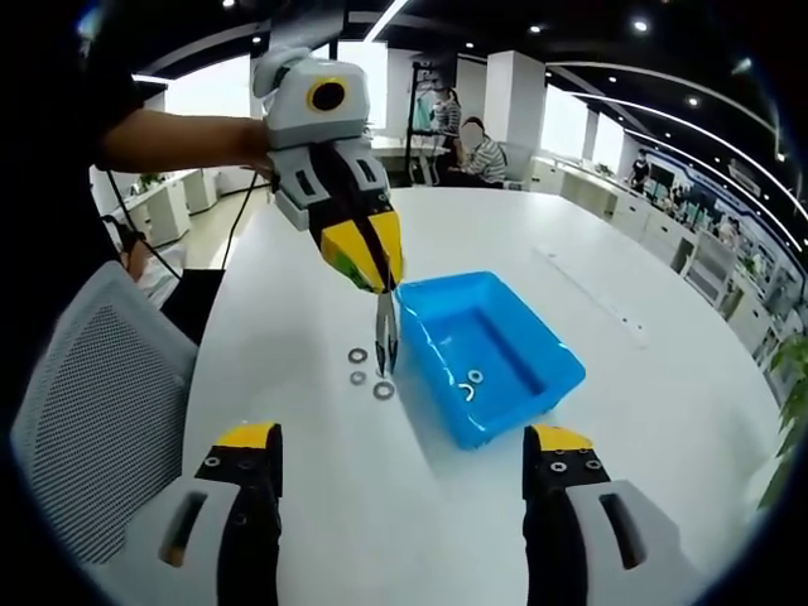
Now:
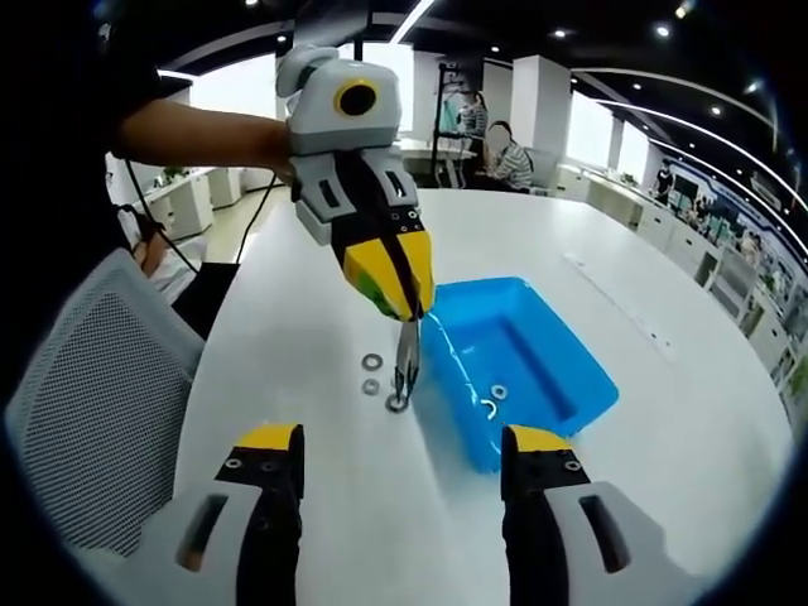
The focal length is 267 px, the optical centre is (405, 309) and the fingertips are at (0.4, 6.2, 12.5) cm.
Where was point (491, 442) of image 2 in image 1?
[469, 418]
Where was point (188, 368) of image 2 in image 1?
[183, 373]
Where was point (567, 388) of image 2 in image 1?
[538, 369]
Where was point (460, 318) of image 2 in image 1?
[436, 312]
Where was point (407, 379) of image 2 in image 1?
[389, 352]
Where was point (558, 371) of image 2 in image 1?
[529, 355]
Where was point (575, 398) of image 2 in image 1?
[545, 378]
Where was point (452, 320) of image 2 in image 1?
[429, 313]
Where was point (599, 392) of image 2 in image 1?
[567, 372]
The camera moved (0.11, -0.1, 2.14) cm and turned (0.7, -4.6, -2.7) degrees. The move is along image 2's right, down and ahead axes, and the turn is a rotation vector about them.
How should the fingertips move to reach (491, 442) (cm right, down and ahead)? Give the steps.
In image 1: (469, 418)
Lens distortion: too large to triangulate
Depth: about 13.6 cm
Right of the camera: about 5.0 cm
Down from the camera: about 7.8 cm
Offset = (right, down, depth) - fingertips = (5.0, 7.8, 13.6) - (0.4, 6.2, 12.5) = (4.6, 1.6, 1.1) cm
Between the fingers? maybe
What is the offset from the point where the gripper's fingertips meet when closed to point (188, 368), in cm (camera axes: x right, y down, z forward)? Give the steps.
In image 1: (183, 373)
Lens distortion: too large to triangulate
Depth: about 21.9 cm
Right of the camera: about -24.0 cm
Down from the camera: about 6.5 cm
Offset = (right, down, depth) - fingertips = (-24.0, 6.5, 21.9) - (0.4, 6.2, 12.5) = (-24.4, 0.3, 9.4) cm
Between the fingers? no
